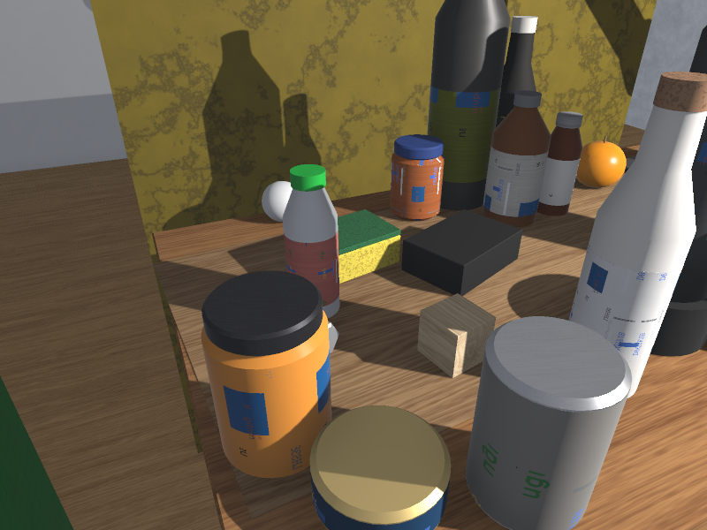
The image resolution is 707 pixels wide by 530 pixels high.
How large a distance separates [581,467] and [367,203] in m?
0.499

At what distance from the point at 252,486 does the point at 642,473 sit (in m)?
0.255

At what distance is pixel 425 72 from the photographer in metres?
1.000

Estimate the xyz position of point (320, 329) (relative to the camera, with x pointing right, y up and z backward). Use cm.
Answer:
(-2.0, -3.9, -30.3)

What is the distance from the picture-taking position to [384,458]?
0.303 metres

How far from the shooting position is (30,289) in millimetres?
1845

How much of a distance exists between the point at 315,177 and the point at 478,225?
226 mm

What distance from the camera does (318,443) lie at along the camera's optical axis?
31.2 cm

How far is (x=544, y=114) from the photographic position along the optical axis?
3.851ft

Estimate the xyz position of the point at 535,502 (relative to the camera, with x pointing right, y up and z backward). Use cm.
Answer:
(9.9, -13.0, -27.9)

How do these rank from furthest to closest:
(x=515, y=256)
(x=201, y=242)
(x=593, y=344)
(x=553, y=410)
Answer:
(x=201, y=242)
(x=515, y=256)
(x=593, y=344)
(x=553, y=410)

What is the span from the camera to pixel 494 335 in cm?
28.6

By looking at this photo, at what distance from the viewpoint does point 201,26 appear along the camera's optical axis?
2.635ft

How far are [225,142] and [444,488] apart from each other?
75.7cm

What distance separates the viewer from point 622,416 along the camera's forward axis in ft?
1.236

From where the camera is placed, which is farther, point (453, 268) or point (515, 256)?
point (515, 256)
